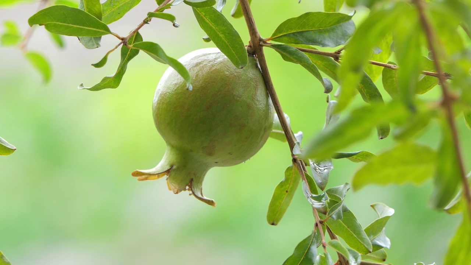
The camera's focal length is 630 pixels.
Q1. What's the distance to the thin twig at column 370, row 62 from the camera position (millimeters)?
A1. 386

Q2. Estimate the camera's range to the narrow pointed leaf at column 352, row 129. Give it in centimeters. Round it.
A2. 24

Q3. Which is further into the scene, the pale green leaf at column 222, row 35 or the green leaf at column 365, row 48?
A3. pale green leaf

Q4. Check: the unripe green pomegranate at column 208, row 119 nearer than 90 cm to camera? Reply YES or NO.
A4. YES

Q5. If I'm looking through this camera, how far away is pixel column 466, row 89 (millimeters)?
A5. 235

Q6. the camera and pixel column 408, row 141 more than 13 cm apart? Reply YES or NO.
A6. YES

